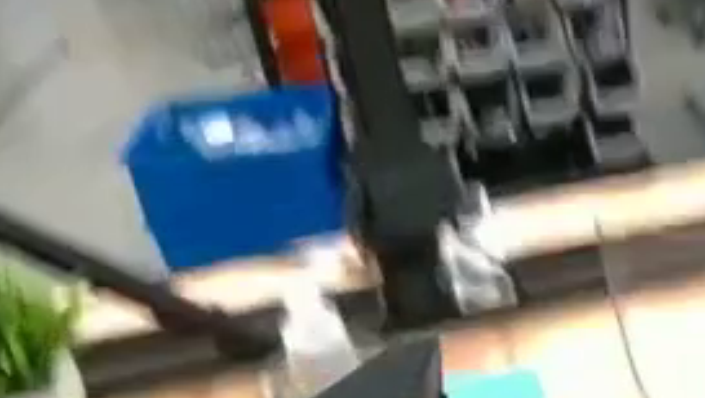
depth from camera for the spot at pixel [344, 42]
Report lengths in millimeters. approx. 599 mm
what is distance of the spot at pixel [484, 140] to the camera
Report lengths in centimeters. approx. 240.5 cm
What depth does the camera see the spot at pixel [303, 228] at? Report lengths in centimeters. approx. 239.0 cm
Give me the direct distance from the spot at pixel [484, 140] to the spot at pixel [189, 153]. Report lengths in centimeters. approx. 86.3 cm
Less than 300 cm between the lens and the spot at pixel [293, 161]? yes
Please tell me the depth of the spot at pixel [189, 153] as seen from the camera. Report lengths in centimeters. approx. 258.0 cm
